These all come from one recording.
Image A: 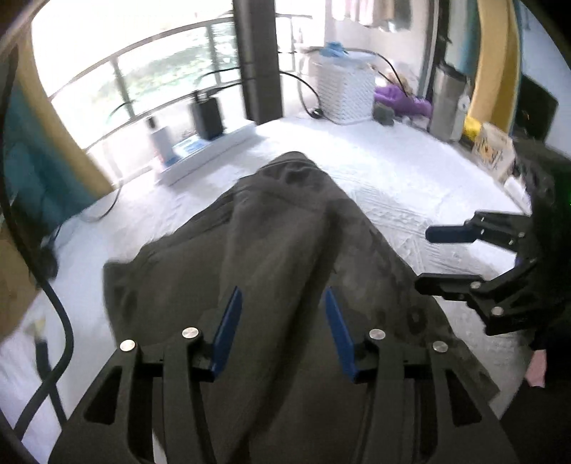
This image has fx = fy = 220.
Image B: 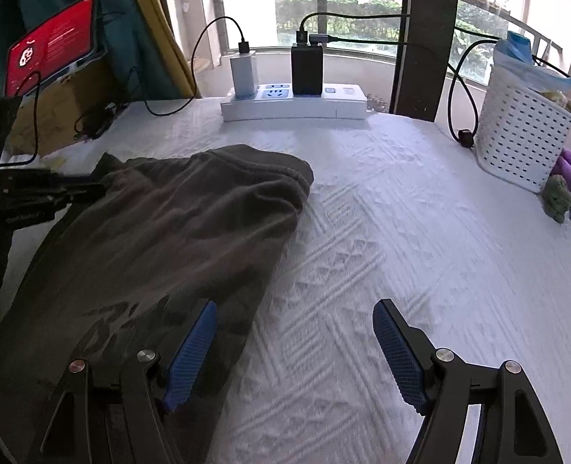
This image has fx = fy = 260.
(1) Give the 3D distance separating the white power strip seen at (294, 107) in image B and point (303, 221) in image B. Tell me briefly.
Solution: Close to 177 mm.
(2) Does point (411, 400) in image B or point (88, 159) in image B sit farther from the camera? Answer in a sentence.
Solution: Point (88, 159) in image B is the more distant one.
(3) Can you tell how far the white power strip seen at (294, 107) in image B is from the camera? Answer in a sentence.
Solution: The depth is 291 mm.
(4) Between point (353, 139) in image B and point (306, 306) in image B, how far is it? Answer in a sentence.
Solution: It comes to 198 mm.
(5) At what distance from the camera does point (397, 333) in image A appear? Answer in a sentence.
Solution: It's roughly 135 mm from the lens.
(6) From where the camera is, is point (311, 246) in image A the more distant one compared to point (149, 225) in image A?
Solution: no
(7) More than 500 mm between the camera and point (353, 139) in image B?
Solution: no
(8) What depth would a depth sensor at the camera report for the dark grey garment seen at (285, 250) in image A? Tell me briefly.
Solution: Somewhere near 171 mm.
